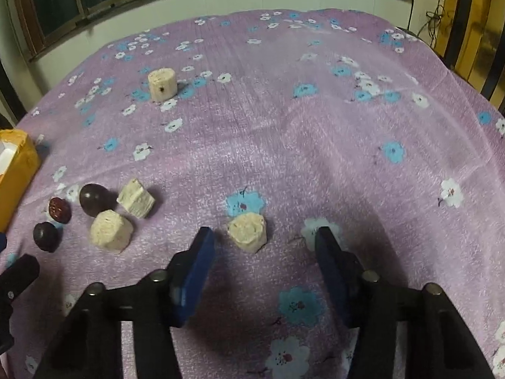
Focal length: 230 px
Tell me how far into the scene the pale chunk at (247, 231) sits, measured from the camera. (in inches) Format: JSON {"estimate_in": 4.4}
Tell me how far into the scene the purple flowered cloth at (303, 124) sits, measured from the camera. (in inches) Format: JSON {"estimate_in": 6.5}
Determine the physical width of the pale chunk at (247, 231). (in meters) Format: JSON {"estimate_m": 0.020}
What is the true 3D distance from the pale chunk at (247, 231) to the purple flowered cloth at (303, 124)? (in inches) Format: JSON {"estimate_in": 3.6}
